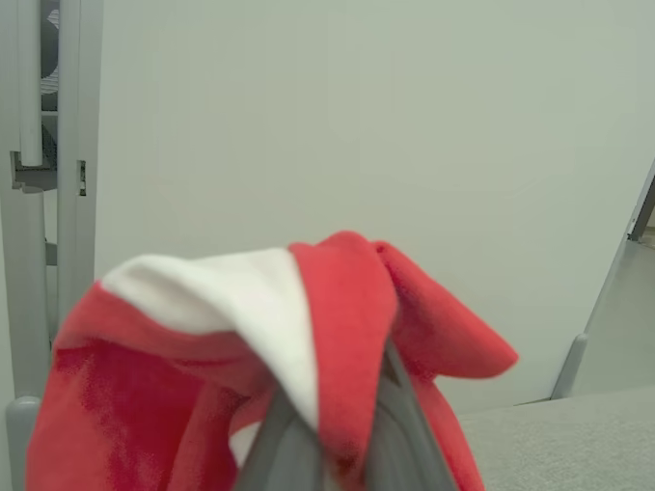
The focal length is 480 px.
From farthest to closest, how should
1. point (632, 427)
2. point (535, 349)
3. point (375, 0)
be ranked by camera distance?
point (535, 349), point (375, 0), point (632, 427)

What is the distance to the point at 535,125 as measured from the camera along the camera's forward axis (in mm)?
722

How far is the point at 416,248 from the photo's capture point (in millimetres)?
695

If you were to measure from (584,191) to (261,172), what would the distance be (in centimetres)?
59.5

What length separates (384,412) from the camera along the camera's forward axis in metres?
0.076

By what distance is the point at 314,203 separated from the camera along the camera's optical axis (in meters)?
0.597

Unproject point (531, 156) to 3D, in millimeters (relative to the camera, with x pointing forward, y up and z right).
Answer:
(740, 137, 317)

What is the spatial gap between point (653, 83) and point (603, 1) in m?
0.213

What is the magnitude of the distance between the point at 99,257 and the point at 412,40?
17.30 inches

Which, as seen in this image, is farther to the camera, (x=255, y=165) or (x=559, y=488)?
(x=255, y=165)

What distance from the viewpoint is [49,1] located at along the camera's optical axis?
420 millimetres

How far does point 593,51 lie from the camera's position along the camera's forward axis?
0.724 meters

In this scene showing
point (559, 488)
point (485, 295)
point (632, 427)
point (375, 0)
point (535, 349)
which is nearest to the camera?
point (559, 488)

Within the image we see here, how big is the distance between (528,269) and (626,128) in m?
0.296

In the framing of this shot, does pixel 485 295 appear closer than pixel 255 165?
No

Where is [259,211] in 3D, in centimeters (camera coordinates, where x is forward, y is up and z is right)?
(56.8, 3.9, -8.0)

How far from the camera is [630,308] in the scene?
2086 mm

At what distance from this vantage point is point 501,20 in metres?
0.629

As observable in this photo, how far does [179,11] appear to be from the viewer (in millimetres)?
463

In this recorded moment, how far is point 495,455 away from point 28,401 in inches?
19.21

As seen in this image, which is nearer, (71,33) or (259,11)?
(71,33)

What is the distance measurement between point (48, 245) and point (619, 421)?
0.586 meters

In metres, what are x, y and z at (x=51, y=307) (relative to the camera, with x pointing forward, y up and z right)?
(0.499, -0.067, -0.295)
